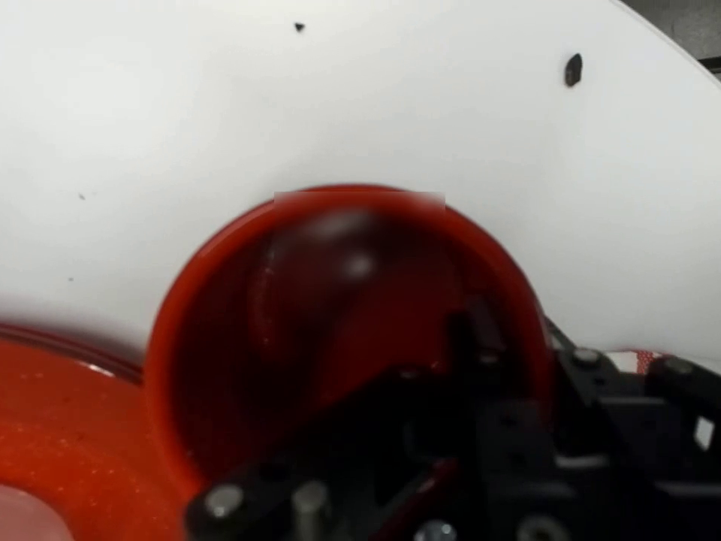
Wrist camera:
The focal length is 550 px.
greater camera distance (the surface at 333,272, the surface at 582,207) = the surface at 582,207
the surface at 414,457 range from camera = 123 mm
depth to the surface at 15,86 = 192 mm
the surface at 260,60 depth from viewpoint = 195 mm
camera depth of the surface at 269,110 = 200 mm
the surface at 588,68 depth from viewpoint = 204 mm
